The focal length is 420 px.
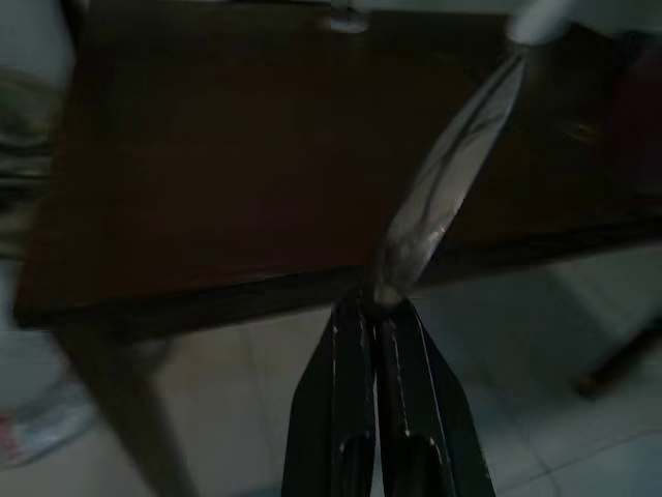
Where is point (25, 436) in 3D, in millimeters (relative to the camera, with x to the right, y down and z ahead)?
(-579, 351, 787)

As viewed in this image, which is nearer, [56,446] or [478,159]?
[478,159]

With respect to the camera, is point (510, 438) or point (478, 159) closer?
point (478, 159)

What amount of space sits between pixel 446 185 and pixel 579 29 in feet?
3.52

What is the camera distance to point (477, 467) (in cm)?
6.5

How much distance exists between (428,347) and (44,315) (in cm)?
26.5

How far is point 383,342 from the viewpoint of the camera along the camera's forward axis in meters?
0.08

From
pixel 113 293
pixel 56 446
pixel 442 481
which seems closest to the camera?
pixel 442 481

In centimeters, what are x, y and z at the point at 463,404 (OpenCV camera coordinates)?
(2.2, 2.7, 7.3)

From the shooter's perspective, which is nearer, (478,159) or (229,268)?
(478,159)

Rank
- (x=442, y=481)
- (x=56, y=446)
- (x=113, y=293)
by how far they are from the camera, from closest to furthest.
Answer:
(x=442, y=481), (x=113, y=293), (x=56, y=446)

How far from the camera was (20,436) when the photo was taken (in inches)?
30.96

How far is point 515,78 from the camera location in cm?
8.6

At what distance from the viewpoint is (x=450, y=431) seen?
6.9 cm

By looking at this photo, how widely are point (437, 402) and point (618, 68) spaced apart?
0.95 m

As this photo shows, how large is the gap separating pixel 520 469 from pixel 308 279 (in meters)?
0.78

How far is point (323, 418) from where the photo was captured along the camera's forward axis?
0.07m

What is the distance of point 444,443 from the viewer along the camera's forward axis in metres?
0.07

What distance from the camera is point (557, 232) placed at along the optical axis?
35.5 centimetres

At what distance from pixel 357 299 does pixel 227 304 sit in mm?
219

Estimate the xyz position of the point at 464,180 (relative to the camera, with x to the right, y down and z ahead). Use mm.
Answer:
(24, -13, 78)

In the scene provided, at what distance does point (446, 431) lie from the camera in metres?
0.07
